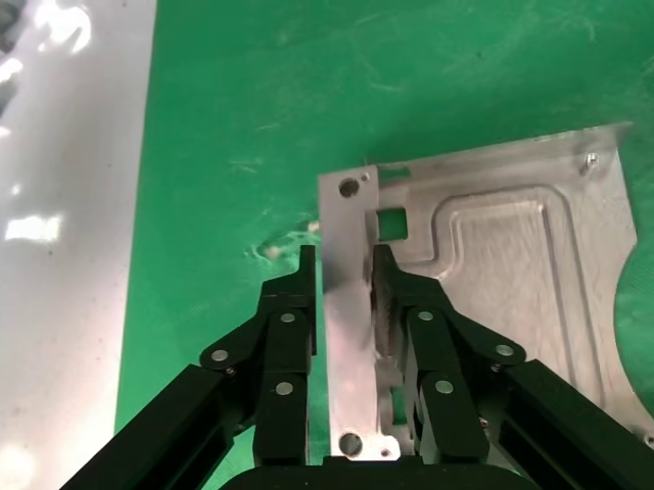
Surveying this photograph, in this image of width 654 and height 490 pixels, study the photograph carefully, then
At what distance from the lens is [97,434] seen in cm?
36.1

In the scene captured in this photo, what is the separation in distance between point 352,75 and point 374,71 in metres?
0.01

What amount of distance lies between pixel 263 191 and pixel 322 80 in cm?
6.6

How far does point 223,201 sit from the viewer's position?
23.0 cm

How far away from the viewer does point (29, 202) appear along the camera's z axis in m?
0.43

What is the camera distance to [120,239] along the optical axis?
390mm

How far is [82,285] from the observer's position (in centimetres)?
39.1

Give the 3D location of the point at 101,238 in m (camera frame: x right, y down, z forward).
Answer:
(-0.205, -0.006, 0.396)

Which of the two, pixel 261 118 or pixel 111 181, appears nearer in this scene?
pixel 261 118

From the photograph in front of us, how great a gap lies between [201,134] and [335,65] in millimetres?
81

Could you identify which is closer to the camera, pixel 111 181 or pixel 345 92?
pixel 345 92

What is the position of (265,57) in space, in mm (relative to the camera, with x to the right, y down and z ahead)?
(-34, -104, 246)

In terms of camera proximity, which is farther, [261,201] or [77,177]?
[77,177]

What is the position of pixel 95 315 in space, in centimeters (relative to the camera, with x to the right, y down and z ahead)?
(-20.2, 6.2, 38.0)

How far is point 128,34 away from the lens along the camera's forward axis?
447 mm

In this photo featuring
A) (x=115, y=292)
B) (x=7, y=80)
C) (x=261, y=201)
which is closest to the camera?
(x=261, y=201)

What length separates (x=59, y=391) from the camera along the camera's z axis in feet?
1.24

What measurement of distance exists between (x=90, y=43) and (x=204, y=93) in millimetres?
305

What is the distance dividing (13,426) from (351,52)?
0.42 m

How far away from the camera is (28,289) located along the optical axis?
408mm

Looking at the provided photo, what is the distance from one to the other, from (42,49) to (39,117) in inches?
3.68

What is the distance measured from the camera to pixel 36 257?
16.26 inches

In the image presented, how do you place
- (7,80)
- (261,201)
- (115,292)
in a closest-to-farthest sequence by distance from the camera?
(261,201) → (115,292) → (7,80)
